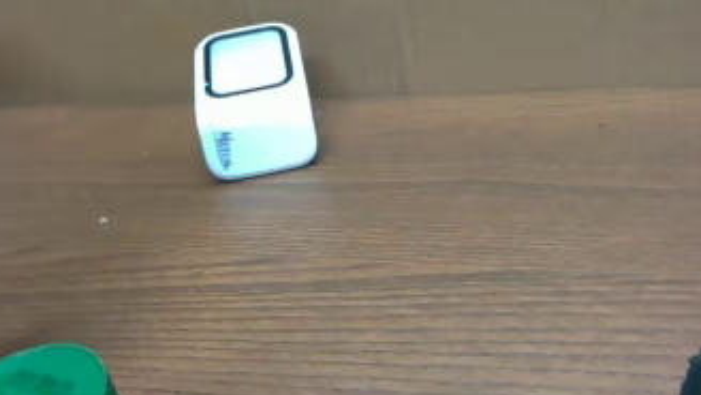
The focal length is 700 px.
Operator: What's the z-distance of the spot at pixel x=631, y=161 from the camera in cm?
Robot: Somewhere near 48.8cm.
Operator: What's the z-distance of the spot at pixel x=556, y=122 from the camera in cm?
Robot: Somewhere near 55.7cm.
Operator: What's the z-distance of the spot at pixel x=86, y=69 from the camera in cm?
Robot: Somewhere near 75.5cm.
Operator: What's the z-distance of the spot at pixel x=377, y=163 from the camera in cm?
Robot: Somewhere near 54.4cm.
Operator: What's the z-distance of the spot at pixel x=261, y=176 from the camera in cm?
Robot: Somewhere near 55.6cm.
